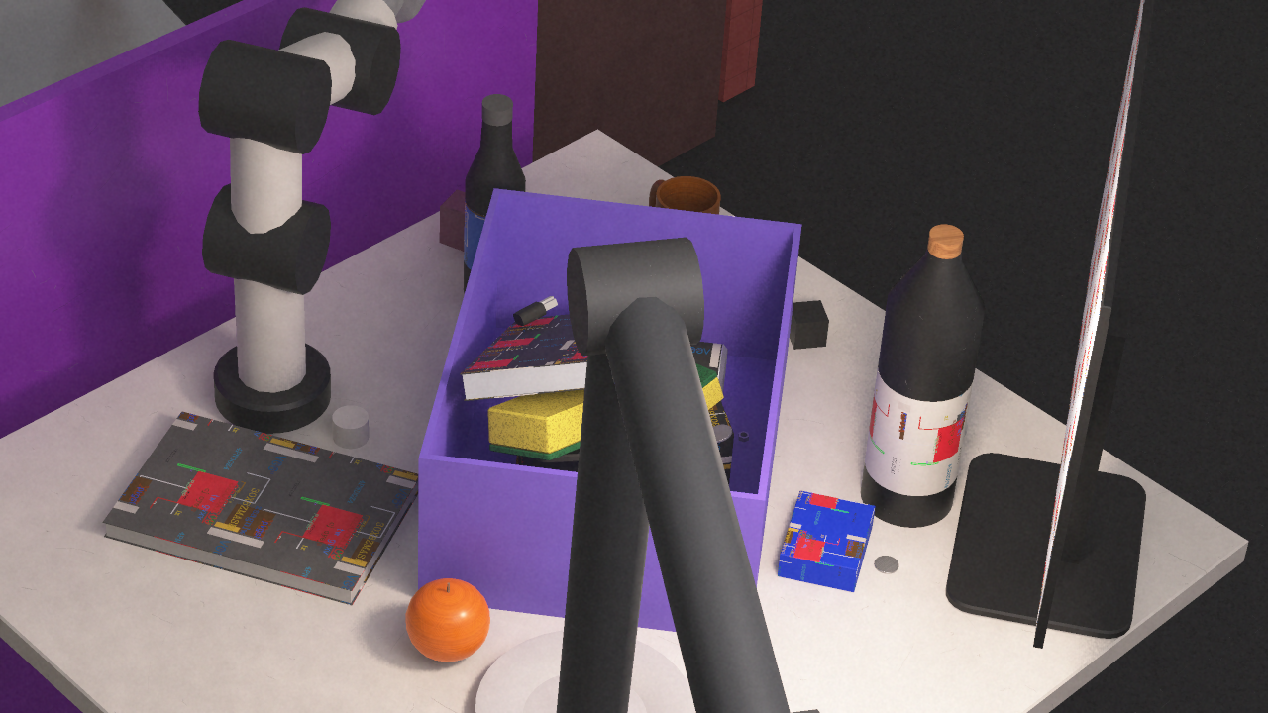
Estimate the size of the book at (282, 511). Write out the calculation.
Actual size ≈ 25.0 cm
Endpoints: (138, 471), (389, 541)
Size in the image = sqrt((389 - 138)^2 + (541 - 471)^2) = 261 px
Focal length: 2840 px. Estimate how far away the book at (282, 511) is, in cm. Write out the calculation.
Distance from the camera = focal length * actual size / size in the image = 2840 * 25.0 / 261 = 272.0 cm
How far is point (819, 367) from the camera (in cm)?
283.7
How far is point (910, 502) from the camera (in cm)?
264.2
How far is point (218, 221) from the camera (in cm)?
260.0
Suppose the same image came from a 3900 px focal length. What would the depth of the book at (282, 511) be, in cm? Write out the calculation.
Distance from the camera = focal length * actual size / size in the image = 3900 * 25.0 / 261 = 373.6 cm
